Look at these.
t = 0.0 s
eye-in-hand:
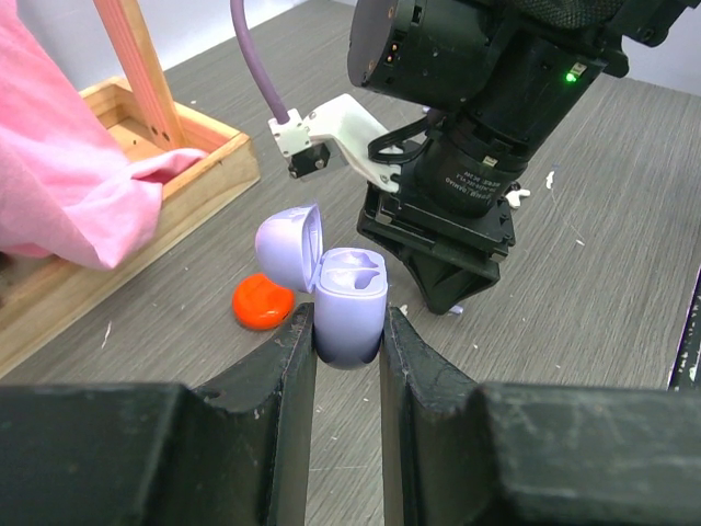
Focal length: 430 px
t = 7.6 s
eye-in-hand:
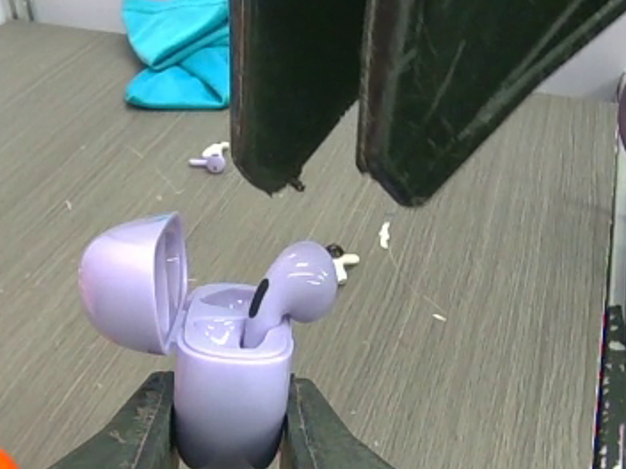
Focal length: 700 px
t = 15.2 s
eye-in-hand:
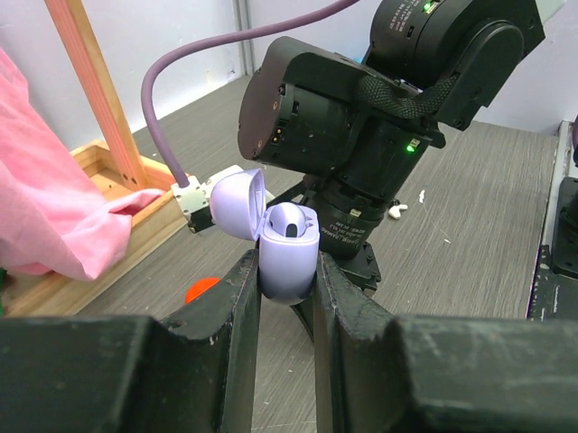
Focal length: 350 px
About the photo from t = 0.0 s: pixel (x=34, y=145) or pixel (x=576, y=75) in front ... pixel (x=576, y=75)
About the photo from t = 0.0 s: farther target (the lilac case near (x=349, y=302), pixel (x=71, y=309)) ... pixel (x=71, y=309)
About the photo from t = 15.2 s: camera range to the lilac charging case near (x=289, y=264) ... 11.3 cm
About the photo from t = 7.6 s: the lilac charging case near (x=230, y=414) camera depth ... 11.0 cm
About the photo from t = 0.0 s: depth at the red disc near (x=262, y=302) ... 33.6 cm
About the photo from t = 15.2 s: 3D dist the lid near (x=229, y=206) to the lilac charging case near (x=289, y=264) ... 2.7 cm
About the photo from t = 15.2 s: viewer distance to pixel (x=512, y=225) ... 45.2 cm
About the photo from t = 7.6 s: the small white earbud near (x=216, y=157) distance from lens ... 59.0 cm
